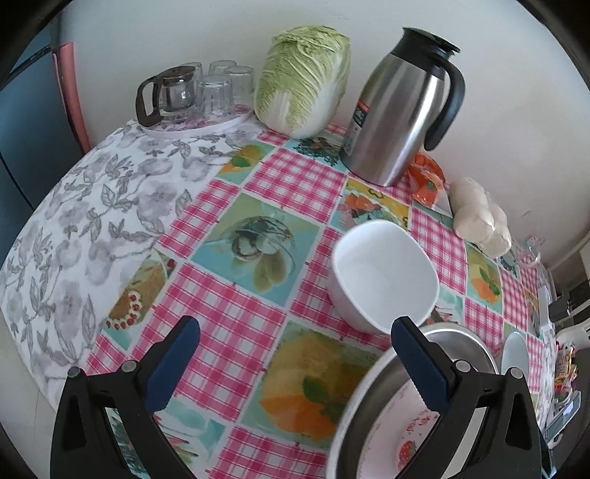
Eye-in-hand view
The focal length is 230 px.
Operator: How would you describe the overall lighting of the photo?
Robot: Bright and fairly even
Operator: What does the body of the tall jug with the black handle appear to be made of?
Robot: It appears to be made of brushed metal, such as stainless steel.
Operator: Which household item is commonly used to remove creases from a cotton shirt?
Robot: A clothes iron
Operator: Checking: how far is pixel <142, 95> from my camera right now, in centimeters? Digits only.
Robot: 26.7
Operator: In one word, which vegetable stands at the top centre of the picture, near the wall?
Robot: Cabbage
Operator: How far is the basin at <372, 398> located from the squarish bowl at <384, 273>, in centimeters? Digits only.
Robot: 15.4
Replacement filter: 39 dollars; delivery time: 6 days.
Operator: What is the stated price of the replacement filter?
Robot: 39 dollars
